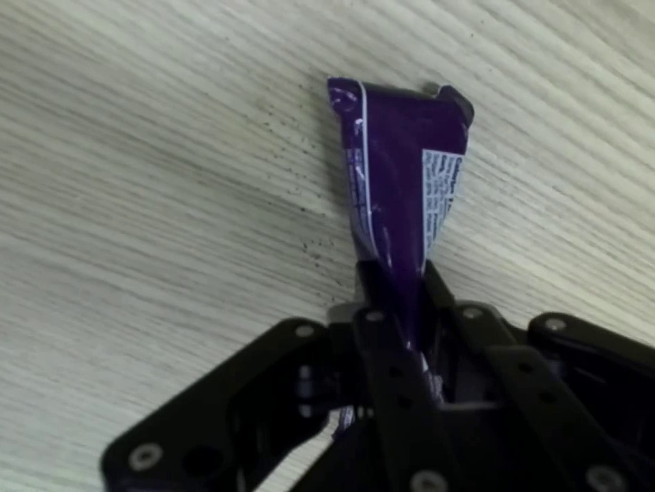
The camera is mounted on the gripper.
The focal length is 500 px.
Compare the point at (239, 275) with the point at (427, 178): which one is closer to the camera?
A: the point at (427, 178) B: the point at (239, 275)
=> A
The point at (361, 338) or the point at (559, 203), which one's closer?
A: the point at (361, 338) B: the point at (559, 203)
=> A
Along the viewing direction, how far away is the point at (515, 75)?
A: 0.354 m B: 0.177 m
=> B
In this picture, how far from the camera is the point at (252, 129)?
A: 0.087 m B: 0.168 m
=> B
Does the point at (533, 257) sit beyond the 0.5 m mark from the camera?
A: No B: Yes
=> A
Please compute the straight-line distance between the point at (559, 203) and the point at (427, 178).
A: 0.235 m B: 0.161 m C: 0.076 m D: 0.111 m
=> C
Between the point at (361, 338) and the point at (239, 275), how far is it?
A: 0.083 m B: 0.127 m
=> A
